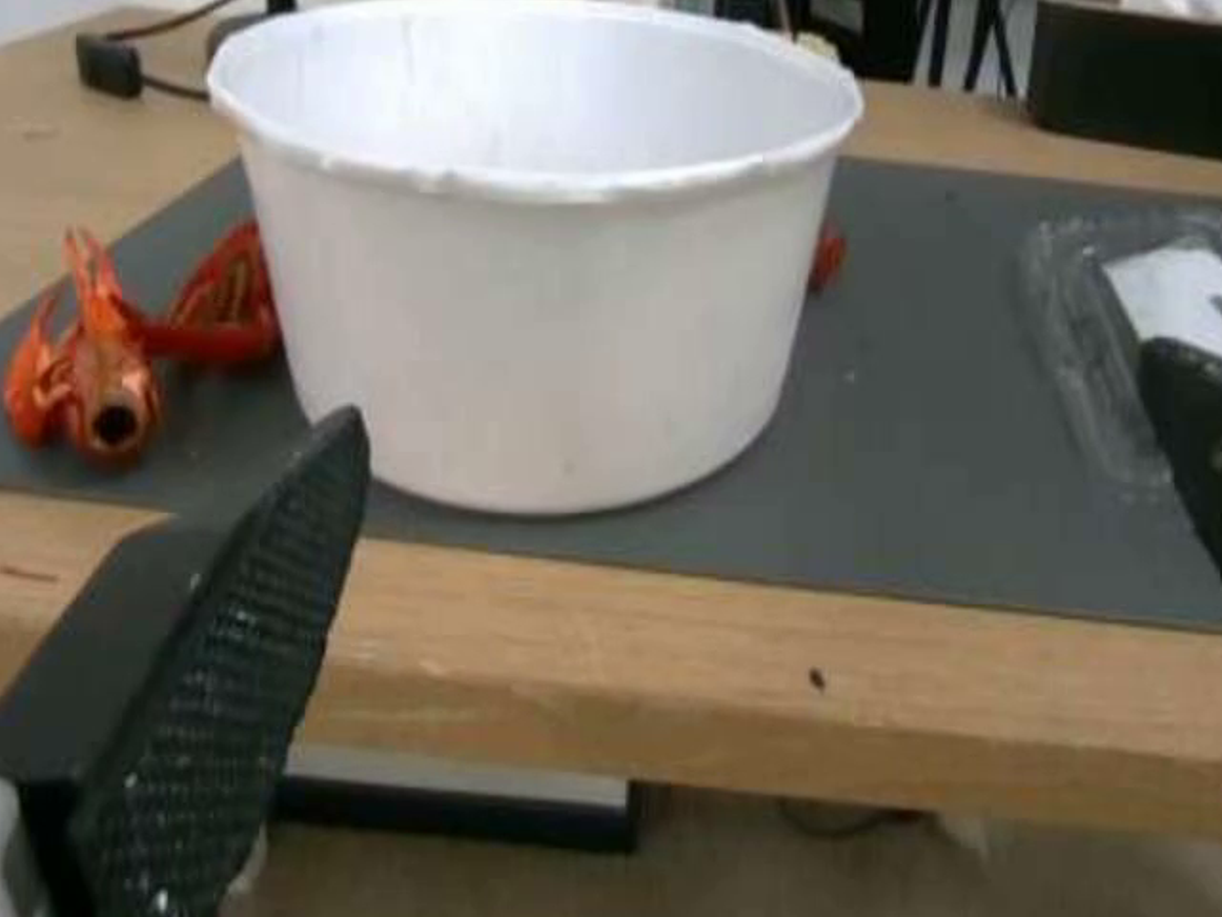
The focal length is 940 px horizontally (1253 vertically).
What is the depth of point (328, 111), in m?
0.372
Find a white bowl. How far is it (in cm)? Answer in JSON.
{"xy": [538, 239], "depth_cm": 24.2}
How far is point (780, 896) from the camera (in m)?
1.101
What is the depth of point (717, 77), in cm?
41.5
